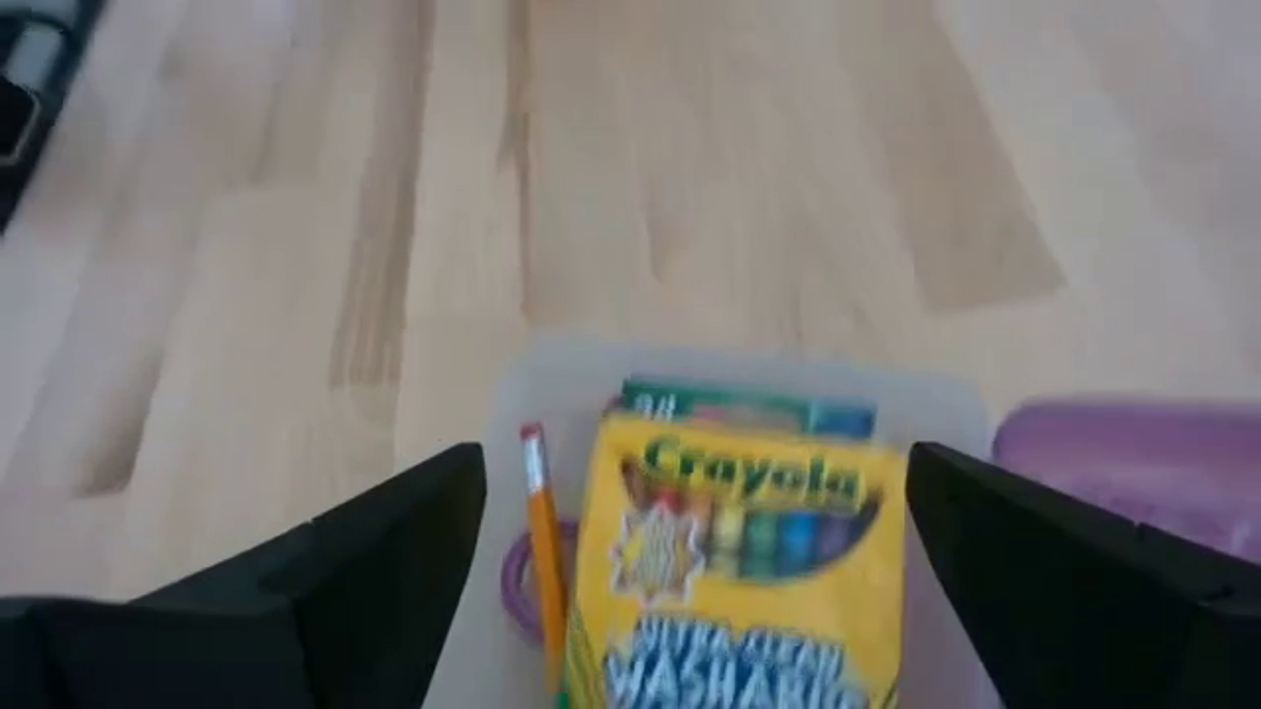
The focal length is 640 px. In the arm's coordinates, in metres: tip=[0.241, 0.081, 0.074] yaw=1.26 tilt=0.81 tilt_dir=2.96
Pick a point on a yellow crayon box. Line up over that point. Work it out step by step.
Yellow crayon box: at (741, 572)
Spot straight below the gripper: (705, 518)
Gap right in the image ≈ 0.008 m
Gap up in the image ≈ -0.011 m
Image right, in the arm's axes = (cos(yaw), sin(yaw)) = (cos(1.26), sin(1.26)) = (0.306, 0.952)
Image up, in the arm's axes = (-sin(yaw), cos(yaw)) = (-0.952, 0.306)
Move = gap right * image right + gap up * image up = 0.008 * (0.306, 0.952) + (-0.011) * (-0.952, 0.306) = (0.013, 0.004) m
Target = tip + move = (0.241, 0.081) + (0.013, 0.004) = (0.254, 0.085) m
Distance to move = sqrt(0.013^2 + 0.004^2) = 0.014 m
Lined up before moving (within 0.02 m)? 0.014 < 0.02, so yes
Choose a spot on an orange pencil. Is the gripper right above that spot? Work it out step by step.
Orange pencil: at (542, 542)
Spot straight below the gripper: (705, 518)
Gap right in the image ≈ -0.044 m
Gap up in the image ≈ -0.001 m
Image right, in the arm's axes = (cos(yaw), sin(yaw)) = (cos(1.26), sin(1.26)) = (0.306, 0.952)
Image up, in the arm's axes = (-sin(yaw), cos(yaw)) = (-0.952, 0.306)
Move = gap right * image right + gap up * image up = -0.044 * (0.306, 0.952) + (-0.001) * (-0.952, 0.306) = (-0.013, -0.042) m
Target = tip + move = (0.241, 0.081) + (-0.013, -0.042) = (0.228, 0.039) m
Distance to move = sqrt((-0.013)^2 + (-0.042)^2) = 0.044 m
Lined up (within 0.02 m)? 0.044 >= 0.02, so no
